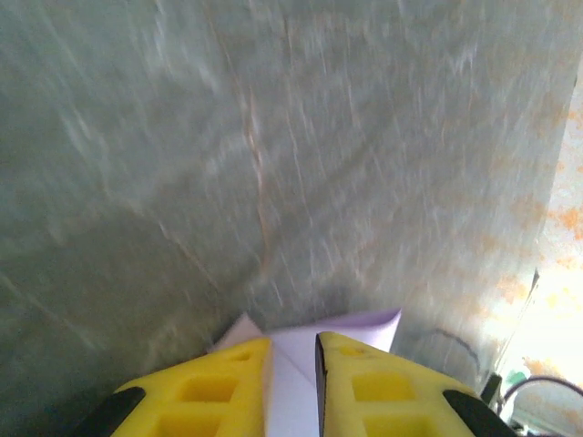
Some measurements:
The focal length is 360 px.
**How far into the scene is the spot at pixel (x=318, y=139), counting from the camera, in meters?**
0.096 meters

**Could you work out the distance between the paper plane near (x=351, y=324) and the spot at pixel (x=289, y=341), in meters?**
0.031 meters

**is the spot at pixel (x=473, y=331) more distant from the lens than the paper plane near (x=351, y=324)
True or false?**
true

**Who's farther from the camera here, the spot at pixel (x=207, y=169) or the spot at pixel (x=289, y=341)?**
the spot at pixel (x=289, y=341)

**In this photo, does the spot at pixel (x=84, y=387) lie less than 0.1 meters from the point the shot was taken from? True or false?**
true

**what depth is the spot at pixel (x=318, y=421) at
[meters]**
0.119 meters

